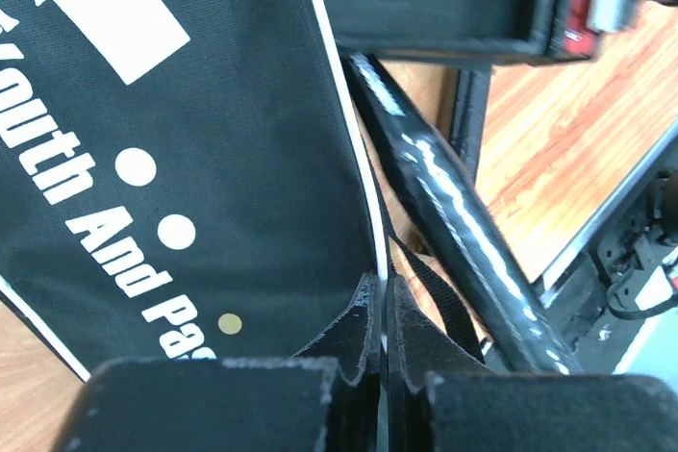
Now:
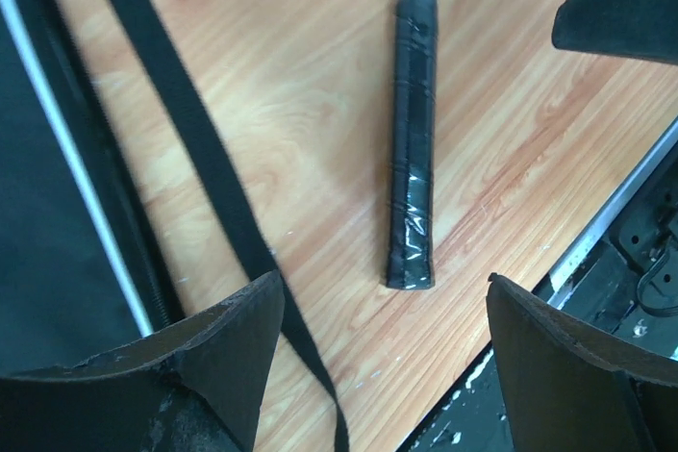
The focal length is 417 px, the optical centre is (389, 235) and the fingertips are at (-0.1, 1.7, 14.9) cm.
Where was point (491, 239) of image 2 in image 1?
[506, 231]
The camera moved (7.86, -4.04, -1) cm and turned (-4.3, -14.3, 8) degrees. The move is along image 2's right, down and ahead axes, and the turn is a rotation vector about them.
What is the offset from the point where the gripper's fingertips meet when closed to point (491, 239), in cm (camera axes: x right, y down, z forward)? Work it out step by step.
In image 1: (506, 231)
Lens distortion: small
Without the rotation = (506, 231) rotated by (4.3, 14.3, -8) degrees = (626, 171)
Disparity in x = 626 - 491 = 135 px
Pixels from centre = 626 - 389 = 237 px
Depth = (focal length × move right - pixels from centre × move ahead) / disparity = (417 × 7.86 - 237 × (-1)) / 135 = (3277.62 - (-237)) / 135 = 3514.62 / 135 = 26.0 cm
Right of the camera = (x - centre x) × depth / focal length = (491 - 389) × 26.0 / 417 = 6.4 cm
Down from the camera = (y - centre y) × depth / focal length = (239 - 235) × 26.0 / 417 = 0.2 cm
From the fingertips = (right, down, depth) - fingertips = (6.4, 0.2, 26.0) - (-0.1, 1.7, 14.9) = (6.5, -1.5, 11.1) cm
Is that point where the fingertips would close? no
